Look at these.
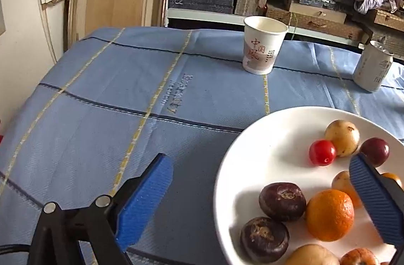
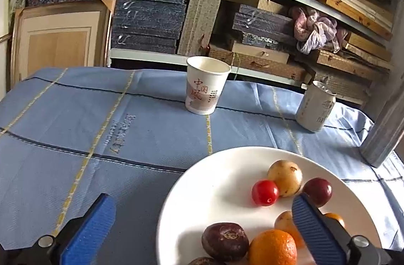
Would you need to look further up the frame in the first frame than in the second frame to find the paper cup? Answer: yes
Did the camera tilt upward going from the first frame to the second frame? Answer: yes
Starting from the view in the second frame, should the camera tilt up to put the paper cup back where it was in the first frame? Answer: no
